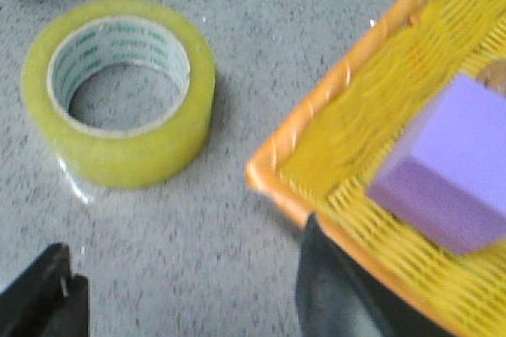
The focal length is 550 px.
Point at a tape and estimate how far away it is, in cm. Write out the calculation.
Position in the image: (106, 33)
Opposite edges: (22, 93), (212, 93)
Apparent size = 212 - 22 = 190 px
True size ≈ 10.7 cm
Depth = focal length · true size / apparent size = 550 · 10.7 / 190 = 31.0 cm
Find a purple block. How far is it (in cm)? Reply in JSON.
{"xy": [456, 178], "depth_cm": 25.4}
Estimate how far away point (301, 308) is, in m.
0.111
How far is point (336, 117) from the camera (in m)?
0.289
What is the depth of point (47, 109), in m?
0.304
